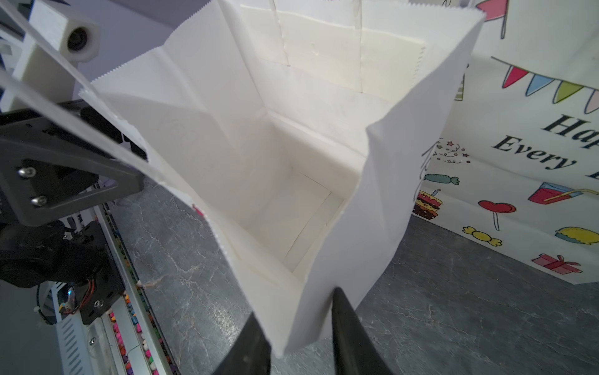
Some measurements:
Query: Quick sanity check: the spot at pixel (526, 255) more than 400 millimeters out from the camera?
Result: no
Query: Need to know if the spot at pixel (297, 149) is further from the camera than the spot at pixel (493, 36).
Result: yes
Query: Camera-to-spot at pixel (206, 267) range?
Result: 353 millimeters
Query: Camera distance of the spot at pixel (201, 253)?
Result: 368 millimeters
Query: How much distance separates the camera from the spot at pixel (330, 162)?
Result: 277 millimeters
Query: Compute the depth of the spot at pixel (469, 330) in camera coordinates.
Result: 242 millimeters
